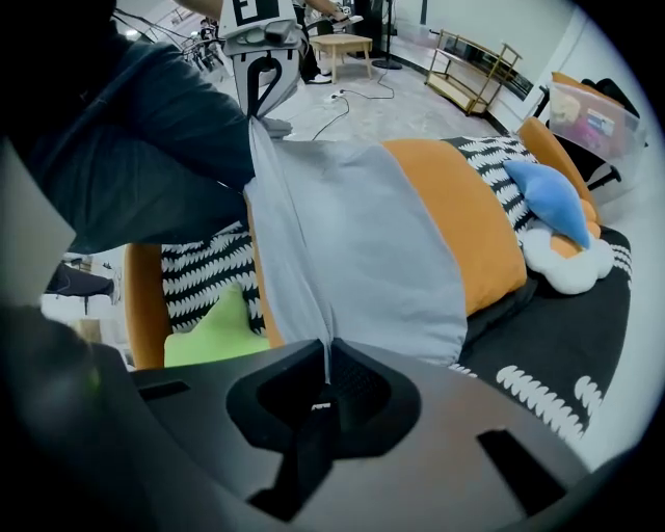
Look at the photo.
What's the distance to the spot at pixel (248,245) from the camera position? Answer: Around 0.346 m.
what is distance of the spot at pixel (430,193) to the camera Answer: The spot at pixel (430,193) sits about 0.208 m away.
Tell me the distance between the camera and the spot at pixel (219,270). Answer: The depth is 0.345 m.
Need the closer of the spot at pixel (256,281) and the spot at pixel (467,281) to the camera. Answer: I'd say the spot at pixel (467,281).
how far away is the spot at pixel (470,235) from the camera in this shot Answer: 0.193 m.
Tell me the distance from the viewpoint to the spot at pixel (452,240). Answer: Looks like 0.191 m.
